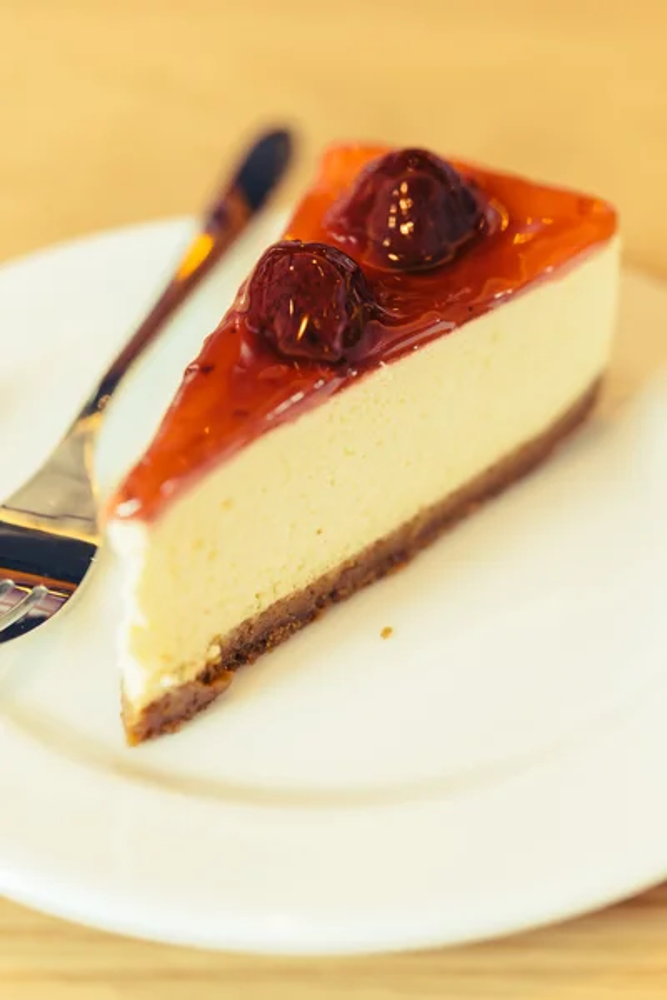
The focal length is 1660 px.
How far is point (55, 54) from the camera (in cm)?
43.8
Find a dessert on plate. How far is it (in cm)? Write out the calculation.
Pixel: (354, 405)
Opposite edges: (124, 720), (554, 190)
Size in the image = √((554 − 124)² + (720 − 190)²) = 682 px
Physical size ≈ 10.9 cm
Depth = focal length × physical size ÷ size in the image = 1660 × 10.9 ÷ 682 = 26.5 cm
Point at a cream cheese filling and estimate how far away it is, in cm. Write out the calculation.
Pixel: (356, 474)
Opposite edges: (120, 634), (616, 284)
Size in the image = √((616 − 120)² + (634 − 284)²) = 607 px
Physical size ≈ 9.7 cm
Depth = focal length × physical size ÷ size in the image = 1660 × 9.7 ÷ 607 = 26.5 cm
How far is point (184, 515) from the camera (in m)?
0.242
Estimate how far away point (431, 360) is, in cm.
27.0
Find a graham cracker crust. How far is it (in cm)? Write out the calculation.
Pixel: (344, 582)
Opposite edges: (127, 735), (601, 382)
Size in the image = √((601 − 127)² + (735 − 382)²) = 591 px
Physical size ≈ 9.7 cm
Depth = focal length × physical size ÷ size in the image = 1660 × 9.7 ÷ 591 = 27.2 cm
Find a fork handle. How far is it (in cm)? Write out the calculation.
Pixel: (204, 250)
Opposite edges: (84, 417), (287, 134)
Size in the image = √((287 − 84)² + (417 − 134)²) = 348 px
Physical size ≈ 7.0 cm
Depth = focal length × physical size ÷ size in the image = 1660 × 7.0 ÷ 348 = 33.4 cm
